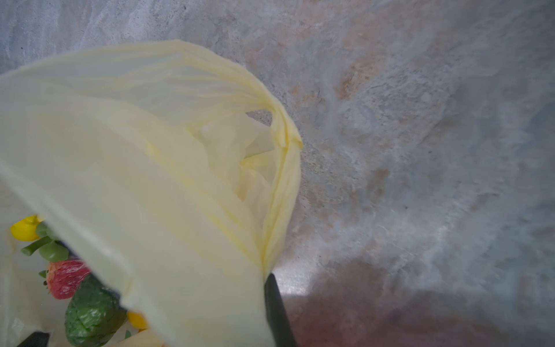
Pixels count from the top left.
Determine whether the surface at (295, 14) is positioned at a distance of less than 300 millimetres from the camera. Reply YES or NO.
YES
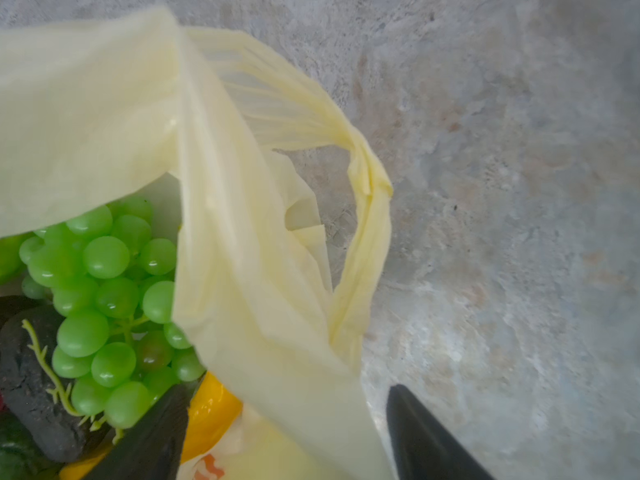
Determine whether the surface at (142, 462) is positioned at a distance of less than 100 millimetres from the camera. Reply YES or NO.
YES
